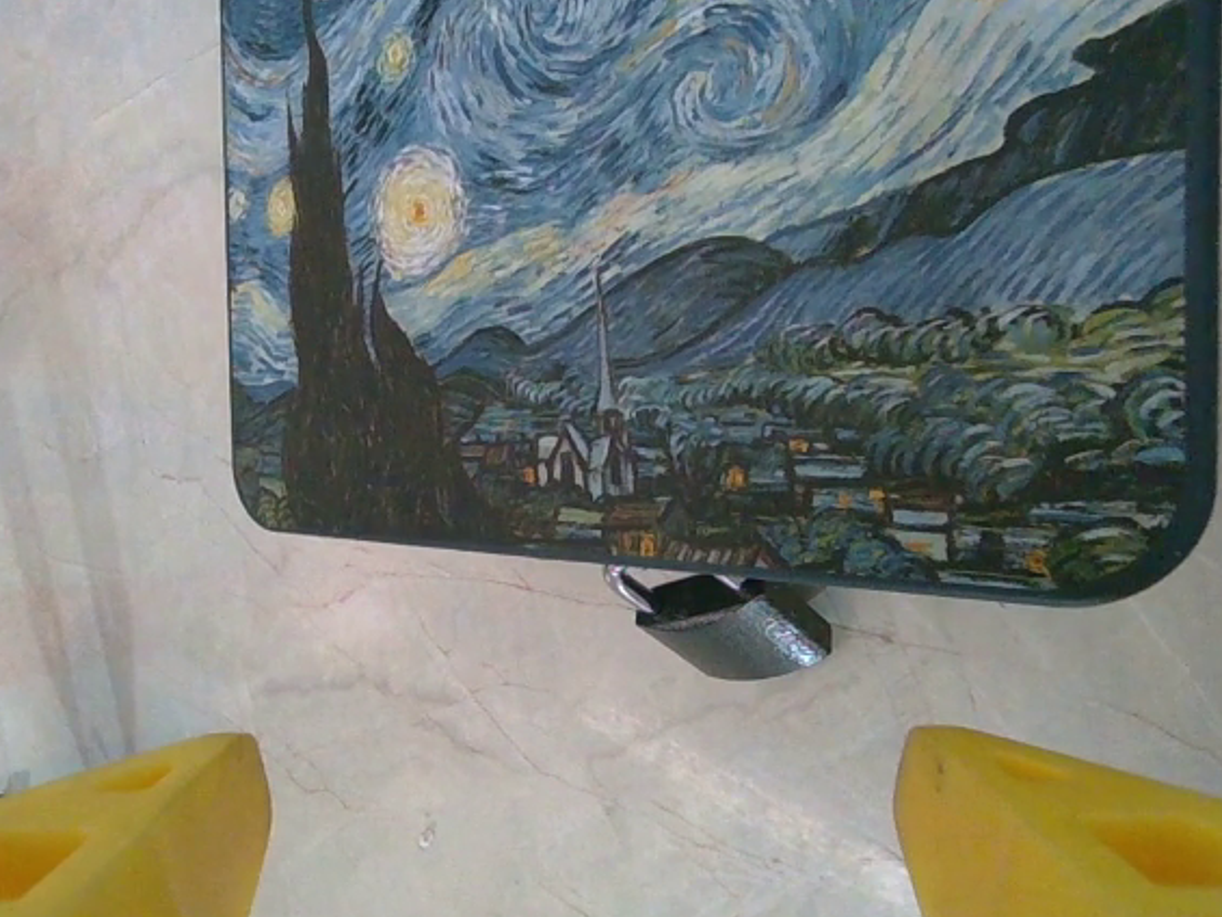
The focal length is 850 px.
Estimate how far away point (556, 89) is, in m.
0.132
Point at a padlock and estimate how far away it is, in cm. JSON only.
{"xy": [747, 630], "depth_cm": 17.2}
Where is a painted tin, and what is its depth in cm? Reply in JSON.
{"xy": [706, 236], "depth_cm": 11.8}
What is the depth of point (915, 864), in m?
0.090
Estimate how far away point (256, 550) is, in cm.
31.0
